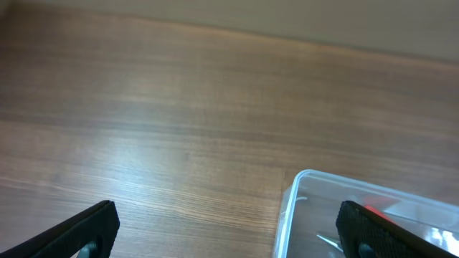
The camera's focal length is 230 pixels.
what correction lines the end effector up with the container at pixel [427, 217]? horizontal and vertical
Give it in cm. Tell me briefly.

About 31.5 cm to the right and 21.4 cm down.

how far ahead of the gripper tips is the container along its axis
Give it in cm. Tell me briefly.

Something like 19.8 cm.

